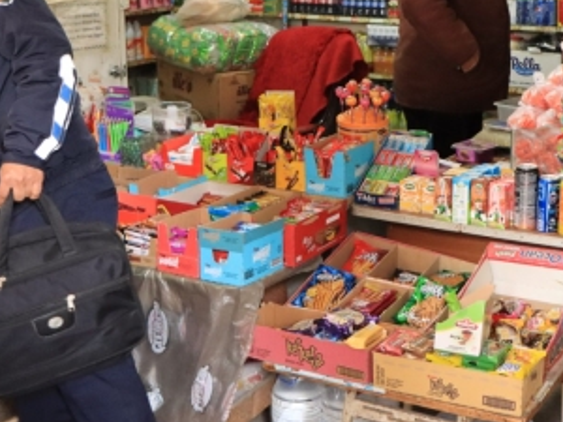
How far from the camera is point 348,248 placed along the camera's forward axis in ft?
12.1

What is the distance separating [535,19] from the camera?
6.45 meters

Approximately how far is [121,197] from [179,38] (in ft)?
10.7

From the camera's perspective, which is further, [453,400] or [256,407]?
[256,407]

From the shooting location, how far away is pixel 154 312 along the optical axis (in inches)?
139

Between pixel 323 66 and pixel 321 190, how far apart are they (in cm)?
293

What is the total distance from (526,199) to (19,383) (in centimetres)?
162

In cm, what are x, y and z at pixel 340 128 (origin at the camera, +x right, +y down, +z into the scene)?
(22, -31, 400)

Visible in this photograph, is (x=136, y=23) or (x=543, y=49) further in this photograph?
(x=136, y=23)

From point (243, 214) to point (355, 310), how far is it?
485 mm

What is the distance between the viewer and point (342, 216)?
12.1 feet

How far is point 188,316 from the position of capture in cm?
345

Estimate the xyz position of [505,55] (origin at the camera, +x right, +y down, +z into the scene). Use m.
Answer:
(1.03, -0.71, 4.76)

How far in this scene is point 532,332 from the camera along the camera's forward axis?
10.4 feet

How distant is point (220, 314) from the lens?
3.35 meters

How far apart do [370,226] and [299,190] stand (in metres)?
0.35

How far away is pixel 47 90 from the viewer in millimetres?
2710

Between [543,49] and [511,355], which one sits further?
[543,49]

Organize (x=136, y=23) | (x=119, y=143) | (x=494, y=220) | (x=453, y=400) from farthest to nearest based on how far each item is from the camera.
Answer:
(x=136, y=23) > (x=119, y=143) > (x=494, y=220) > (x=453, y=400)

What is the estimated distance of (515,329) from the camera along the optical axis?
3.15 metres

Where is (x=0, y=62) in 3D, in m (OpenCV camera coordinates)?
(-0.73, -0.39, 2.82)

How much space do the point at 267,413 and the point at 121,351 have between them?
1.16 meters

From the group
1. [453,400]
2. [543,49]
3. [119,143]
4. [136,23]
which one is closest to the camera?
[453,400]
